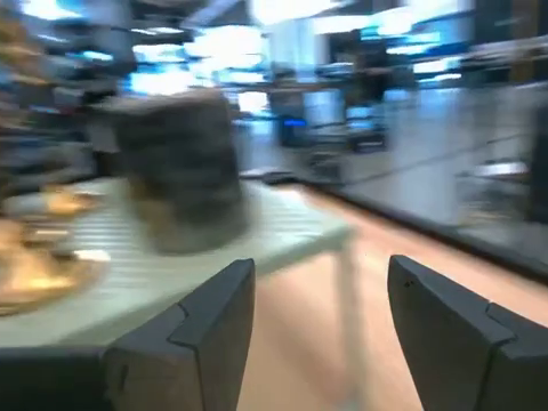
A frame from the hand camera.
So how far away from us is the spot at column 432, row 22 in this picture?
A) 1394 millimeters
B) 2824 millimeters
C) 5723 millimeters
B)
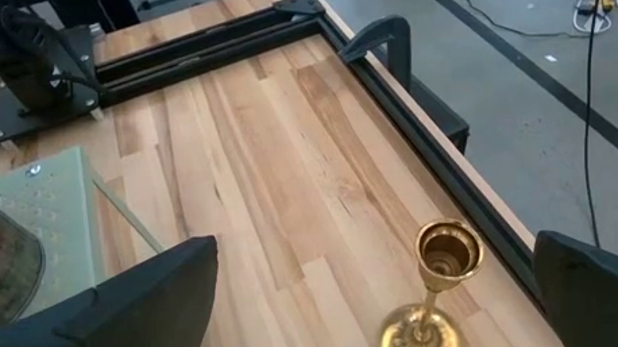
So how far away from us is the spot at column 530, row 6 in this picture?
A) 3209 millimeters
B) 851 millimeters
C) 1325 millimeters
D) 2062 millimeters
D)
